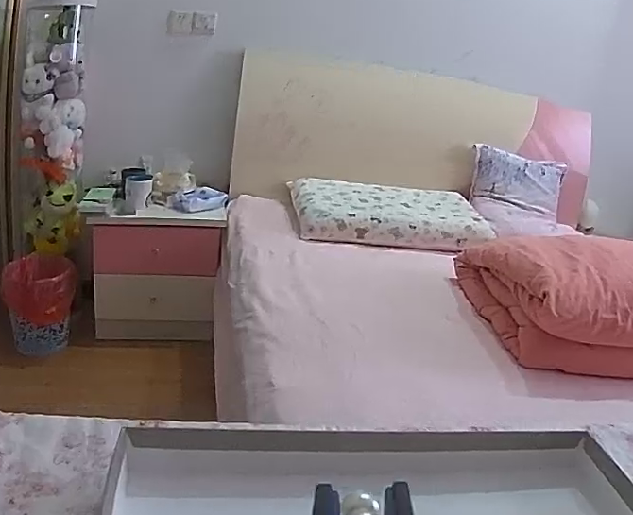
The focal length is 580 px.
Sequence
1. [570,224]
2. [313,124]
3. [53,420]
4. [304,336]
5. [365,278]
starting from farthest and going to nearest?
[570,224], [313,124], [365,278], [304,336], [53,420]

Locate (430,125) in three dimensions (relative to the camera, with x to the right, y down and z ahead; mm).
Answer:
(430, -522, 2192)

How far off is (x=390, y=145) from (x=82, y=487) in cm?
200.2

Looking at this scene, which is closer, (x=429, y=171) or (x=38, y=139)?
(x=38, y=139)

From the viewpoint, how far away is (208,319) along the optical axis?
1.977 m

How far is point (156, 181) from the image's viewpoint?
2010 mm

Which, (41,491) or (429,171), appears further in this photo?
(429,171)

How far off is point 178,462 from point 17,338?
5.643ft

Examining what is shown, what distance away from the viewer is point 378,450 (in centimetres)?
35.5

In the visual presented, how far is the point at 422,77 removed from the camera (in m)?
2.144

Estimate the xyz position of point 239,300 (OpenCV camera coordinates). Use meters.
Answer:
(-0.191, 0.103, 1.434)

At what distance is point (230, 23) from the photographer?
201.7 centimetres

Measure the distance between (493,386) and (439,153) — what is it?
51.19 inches

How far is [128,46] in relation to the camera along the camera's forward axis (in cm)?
197.5

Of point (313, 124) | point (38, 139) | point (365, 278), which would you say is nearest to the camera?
point (365, 278)

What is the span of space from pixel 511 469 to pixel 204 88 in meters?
1.964

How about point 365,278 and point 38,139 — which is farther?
point 38,139

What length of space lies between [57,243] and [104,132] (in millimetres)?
450

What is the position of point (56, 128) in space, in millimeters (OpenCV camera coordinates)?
(-885, -470, 1821)

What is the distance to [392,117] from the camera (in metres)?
2.164

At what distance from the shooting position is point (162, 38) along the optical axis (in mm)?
1990

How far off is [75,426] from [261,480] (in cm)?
14.2

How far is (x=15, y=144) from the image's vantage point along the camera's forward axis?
6.267 ft
